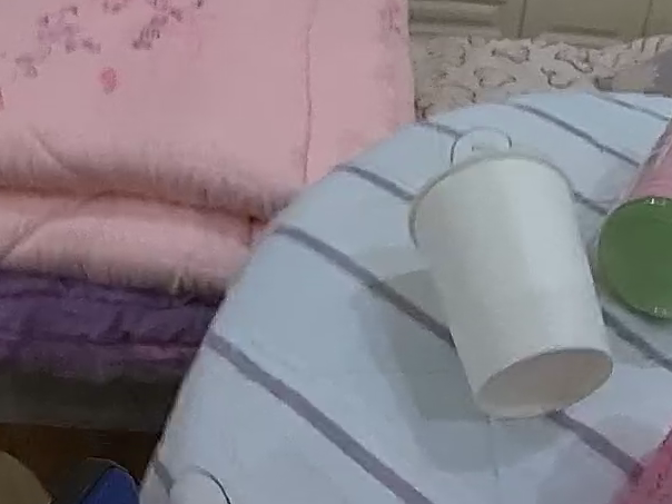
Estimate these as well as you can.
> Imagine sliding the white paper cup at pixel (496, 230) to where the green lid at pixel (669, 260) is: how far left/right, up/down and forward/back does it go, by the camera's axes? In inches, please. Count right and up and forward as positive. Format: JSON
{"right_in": 3.2, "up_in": -0.4, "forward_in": 1.4}
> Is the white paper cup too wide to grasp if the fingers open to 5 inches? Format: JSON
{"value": false}
